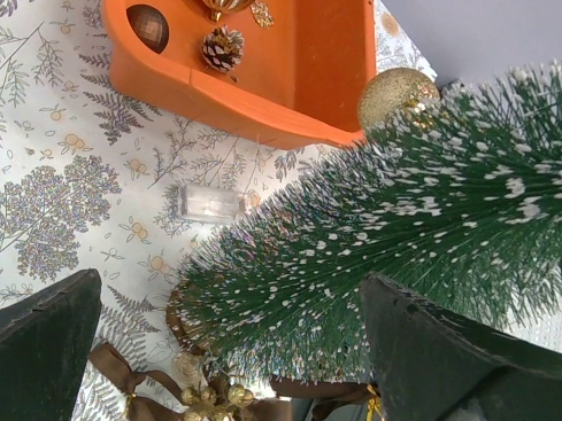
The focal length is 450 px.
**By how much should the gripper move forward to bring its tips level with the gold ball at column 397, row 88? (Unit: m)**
Approx. 0.100 m.

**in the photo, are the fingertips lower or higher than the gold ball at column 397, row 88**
The fingertips are lower in the photo.

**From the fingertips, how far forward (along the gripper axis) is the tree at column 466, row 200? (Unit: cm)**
1.3 cm.

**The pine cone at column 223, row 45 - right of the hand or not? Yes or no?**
no

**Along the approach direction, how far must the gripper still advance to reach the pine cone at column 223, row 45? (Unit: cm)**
About 34.8 cm.

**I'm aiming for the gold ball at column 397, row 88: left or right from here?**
From what I can see, right.

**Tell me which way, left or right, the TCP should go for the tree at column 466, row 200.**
Right.

